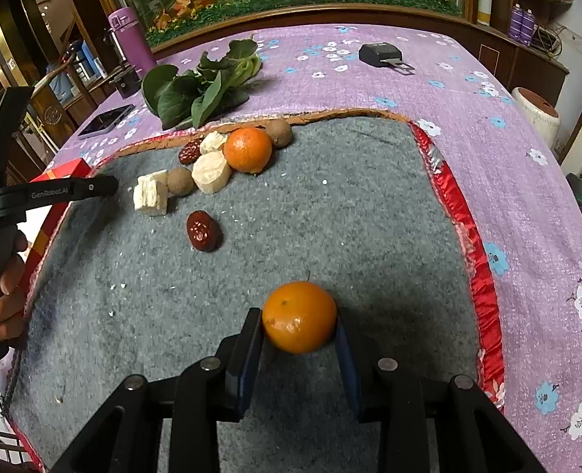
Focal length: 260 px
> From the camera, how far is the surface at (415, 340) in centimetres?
Roughly 10.8cm.
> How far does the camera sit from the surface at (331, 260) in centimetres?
Roughly 14.1cm.
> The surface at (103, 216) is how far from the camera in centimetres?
Roughly 20.5cm.
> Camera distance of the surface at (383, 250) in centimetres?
Roughly 13.7cm.
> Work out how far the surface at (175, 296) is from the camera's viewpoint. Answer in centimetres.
Roughly 14.6cm.
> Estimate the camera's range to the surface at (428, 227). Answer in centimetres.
Roughly 13.9cm.
